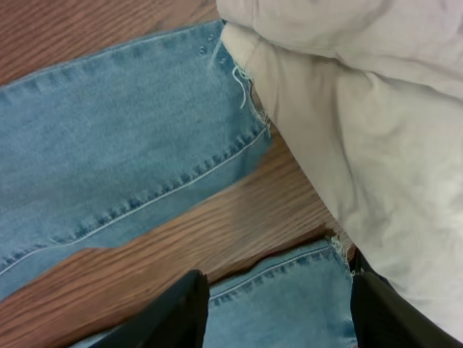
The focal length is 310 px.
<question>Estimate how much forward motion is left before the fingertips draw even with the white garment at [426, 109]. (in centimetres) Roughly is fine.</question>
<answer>18 cm.</answer>
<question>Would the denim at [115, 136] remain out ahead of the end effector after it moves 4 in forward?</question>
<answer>Yes.</answer>
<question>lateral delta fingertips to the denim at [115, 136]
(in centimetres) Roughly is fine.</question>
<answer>Left by 14 cm.</answer>
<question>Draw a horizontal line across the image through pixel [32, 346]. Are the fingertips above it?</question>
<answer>Yes.</answer>
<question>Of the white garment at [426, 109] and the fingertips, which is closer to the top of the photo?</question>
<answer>The white garment at [426, 109].</answer>
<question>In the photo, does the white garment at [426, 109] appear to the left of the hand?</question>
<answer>No.</answer>
